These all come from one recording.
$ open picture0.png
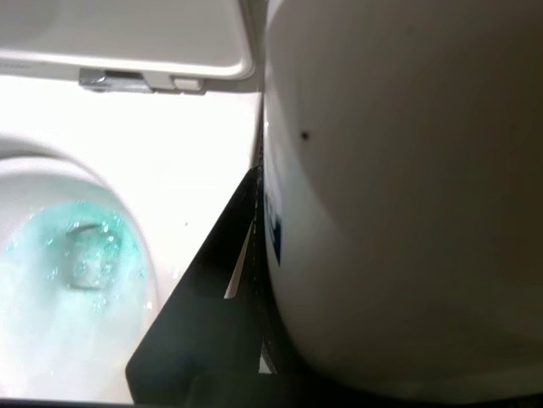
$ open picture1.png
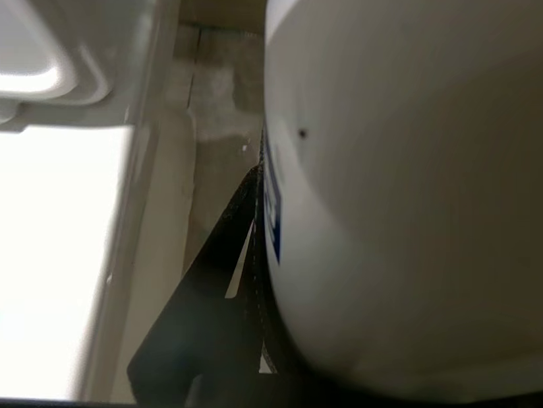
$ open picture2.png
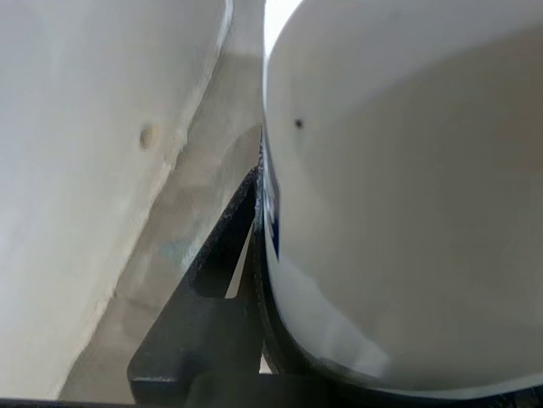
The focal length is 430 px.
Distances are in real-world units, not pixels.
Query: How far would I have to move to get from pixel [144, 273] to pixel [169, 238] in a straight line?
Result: About 27 mm, straight-line.
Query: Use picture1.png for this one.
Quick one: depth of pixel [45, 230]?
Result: Estimated at 203 mm.
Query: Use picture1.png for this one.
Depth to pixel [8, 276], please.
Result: Approximately 200 mm.
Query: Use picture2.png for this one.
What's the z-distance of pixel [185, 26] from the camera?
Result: Around 260 mm.
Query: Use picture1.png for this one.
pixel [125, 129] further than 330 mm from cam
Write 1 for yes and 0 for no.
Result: 0
